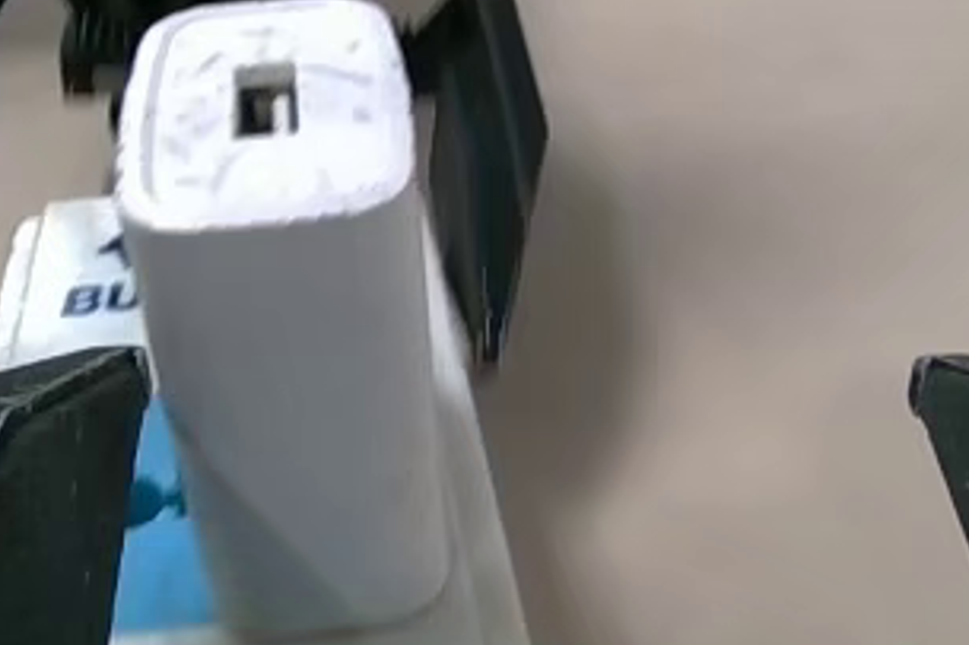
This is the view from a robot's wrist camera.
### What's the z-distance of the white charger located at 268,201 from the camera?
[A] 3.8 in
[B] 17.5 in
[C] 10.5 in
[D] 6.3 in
A

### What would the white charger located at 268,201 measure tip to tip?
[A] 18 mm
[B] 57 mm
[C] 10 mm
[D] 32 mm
B

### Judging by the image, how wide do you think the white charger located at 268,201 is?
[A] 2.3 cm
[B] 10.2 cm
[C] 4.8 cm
A

